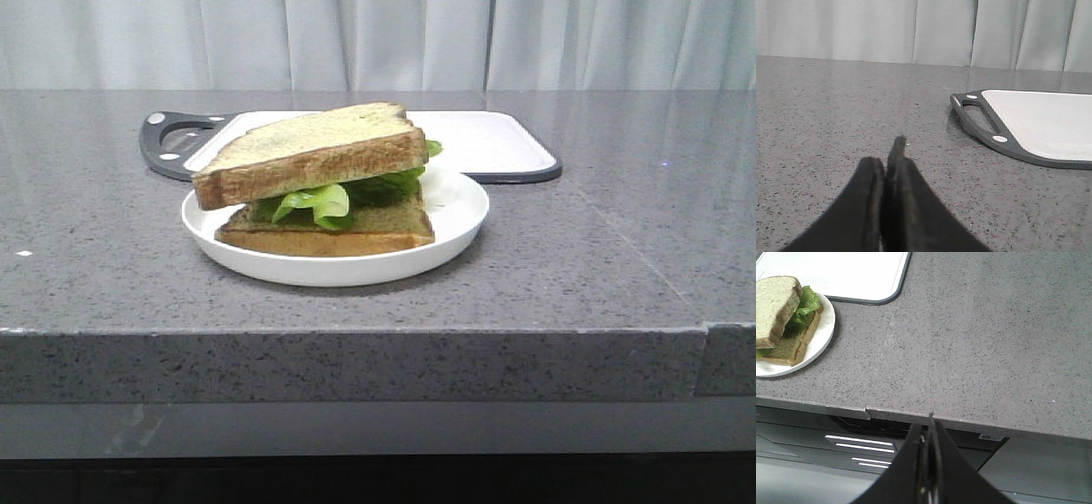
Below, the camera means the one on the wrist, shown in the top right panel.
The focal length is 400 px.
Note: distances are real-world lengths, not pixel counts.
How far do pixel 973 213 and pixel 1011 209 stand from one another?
0.107ft

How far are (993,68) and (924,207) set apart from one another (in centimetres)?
74.0

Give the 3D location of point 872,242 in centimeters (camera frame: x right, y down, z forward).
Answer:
(-1.0, 2.3, 8.0)

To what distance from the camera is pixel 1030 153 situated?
16.44 inches

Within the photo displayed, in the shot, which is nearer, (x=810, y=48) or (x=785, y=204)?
(x=785, y=204)

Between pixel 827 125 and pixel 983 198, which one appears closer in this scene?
pixel 983 198

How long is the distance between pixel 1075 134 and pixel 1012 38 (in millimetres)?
356

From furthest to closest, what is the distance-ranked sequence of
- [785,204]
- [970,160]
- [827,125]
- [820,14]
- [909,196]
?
[820,14] → [827,125] → [970,160] → [785,204] → [909,196]

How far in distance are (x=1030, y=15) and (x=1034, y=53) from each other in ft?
0.249

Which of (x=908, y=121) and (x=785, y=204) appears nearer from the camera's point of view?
(x=785, y=204)

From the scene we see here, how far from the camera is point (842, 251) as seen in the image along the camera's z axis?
70mm

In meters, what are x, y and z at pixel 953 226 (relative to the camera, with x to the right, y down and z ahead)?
(0.006, 0.020, 0.085)

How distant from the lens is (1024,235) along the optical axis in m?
0.299

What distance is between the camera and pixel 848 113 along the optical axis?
19.60 inches

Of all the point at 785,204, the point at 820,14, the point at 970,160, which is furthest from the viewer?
the point at 820,14

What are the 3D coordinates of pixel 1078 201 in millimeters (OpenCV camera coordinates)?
(126, 61, 351)

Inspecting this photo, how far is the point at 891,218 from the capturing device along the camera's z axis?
10.9cm

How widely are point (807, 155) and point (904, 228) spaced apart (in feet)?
1.038

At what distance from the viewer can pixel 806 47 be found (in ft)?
2.479

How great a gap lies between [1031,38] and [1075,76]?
0.109 m

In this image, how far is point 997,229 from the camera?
0.993 ft

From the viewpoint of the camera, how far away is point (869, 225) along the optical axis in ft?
0.276

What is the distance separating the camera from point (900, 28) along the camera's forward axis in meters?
0.757
